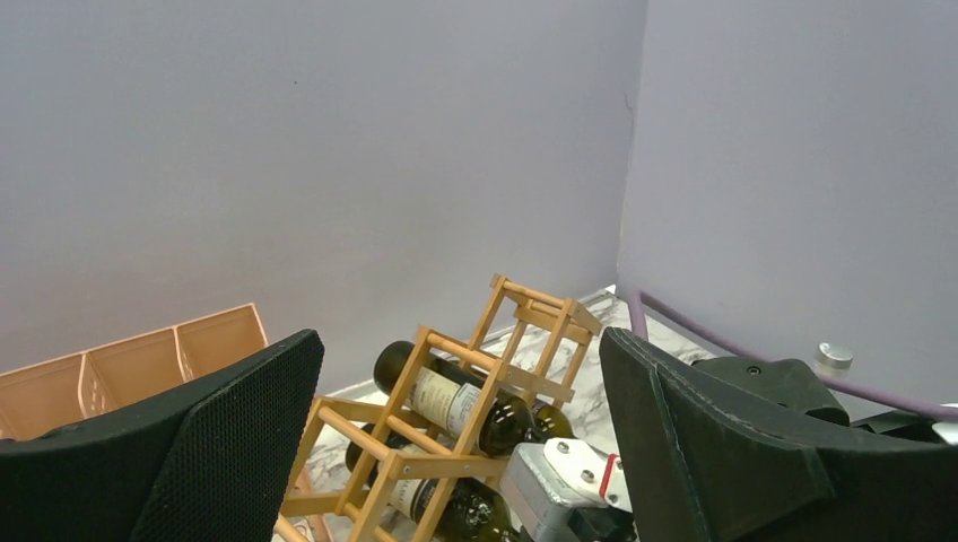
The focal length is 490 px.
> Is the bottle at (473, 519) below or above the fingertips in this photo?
Below.
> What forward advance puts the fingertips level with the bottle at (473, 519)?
2.0 inches.
